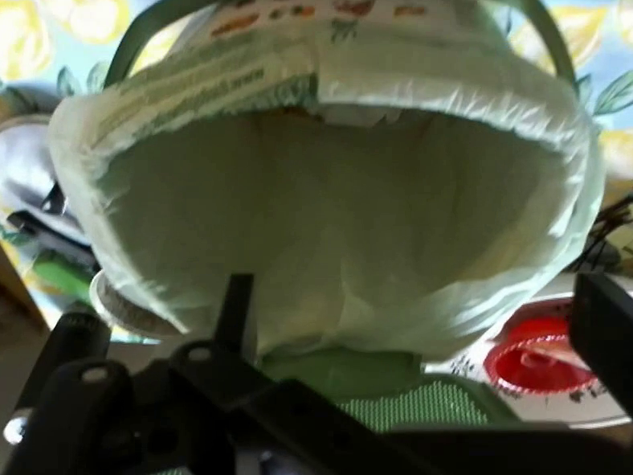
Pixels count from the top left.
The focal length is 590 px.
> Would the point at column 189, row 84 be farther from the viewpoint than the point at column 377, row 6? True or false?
False.
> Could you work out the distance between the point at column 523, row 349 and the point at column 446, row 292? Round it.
45 centimeters.
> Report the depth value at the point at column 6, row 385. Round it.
177 centimeters.
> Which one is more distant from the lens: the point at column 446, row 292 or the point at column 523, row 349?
The point at column 523, row 349.
